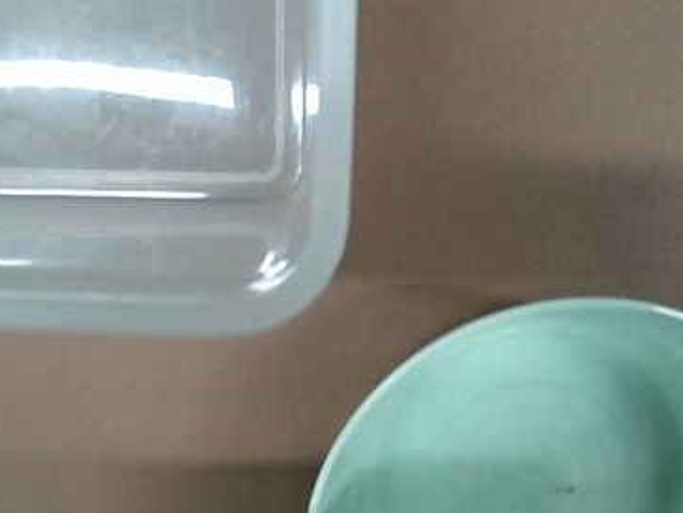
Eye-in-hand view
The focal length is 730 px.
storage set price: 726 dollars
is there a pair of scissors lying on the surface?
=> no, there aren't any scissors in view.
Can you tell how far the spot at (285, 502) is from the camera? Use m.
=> Approx. 0.196 m
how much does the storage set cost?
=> the storage set costs 726 dollars.
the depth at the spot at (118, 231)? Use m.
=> Approx. 0.187 m
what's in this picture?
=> a clear plastic container and a round green dish, both partly cut off by the frame, on a brown surface.
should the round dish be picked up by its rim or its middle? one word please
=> rim
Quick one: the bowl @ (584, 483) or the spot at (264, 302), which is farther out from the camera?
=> The bowl @ (584, 483)
